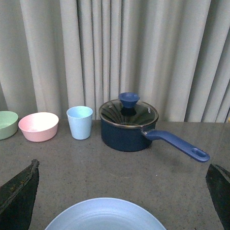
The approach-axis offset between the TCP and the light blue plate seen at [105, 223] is 15.2 cm.
